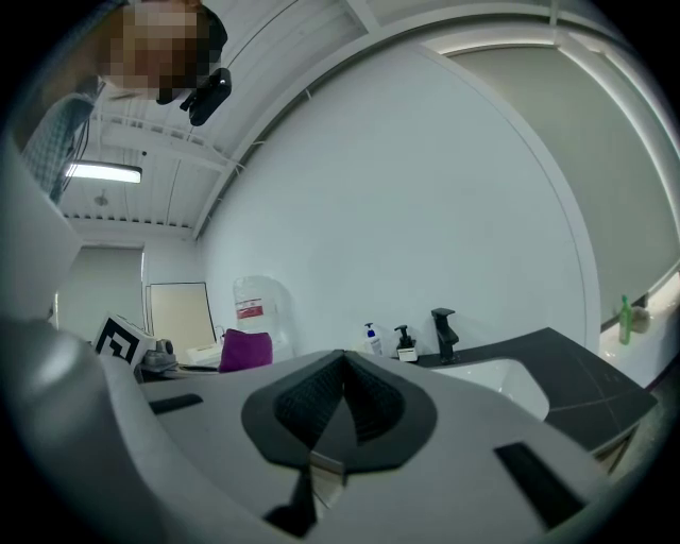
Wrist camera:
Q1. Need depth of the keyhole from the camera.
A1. I can't find the keyhole in this picture.

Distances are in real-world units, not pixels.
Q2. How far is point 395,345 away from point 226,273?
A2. 1943 millimetres

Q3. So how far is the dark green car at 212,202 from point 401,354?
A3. No dark green car in view, so I can't say.

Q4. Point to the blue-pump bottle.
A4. 372,340

